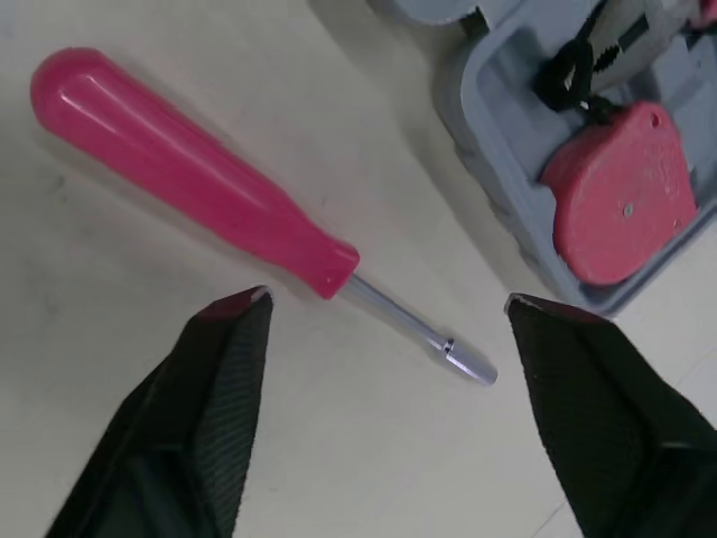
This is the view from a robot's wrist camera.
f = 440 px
[INFO] pixel column 48, row 53 distance from viewpoint: 0.094m
[INFO] pixel column 249, row 128 depth (from camera): 0.115m
[INFO] pixel column 207, row 323–pixel column 164, row 154 distance: 0.048m
[INFO] pixel column 175, row 238 depth (from camera): 0.118m
[INFO] pixel column 164, row 154 depth: 0.102m
[INFO] distance camera to pixel column 481, row 253: 0.154m
[INFO] lens-to-pixel column 711, row 53 distance: 0.150m
[INFO] pixel column 207, row 323 depth estimate: 0.077m
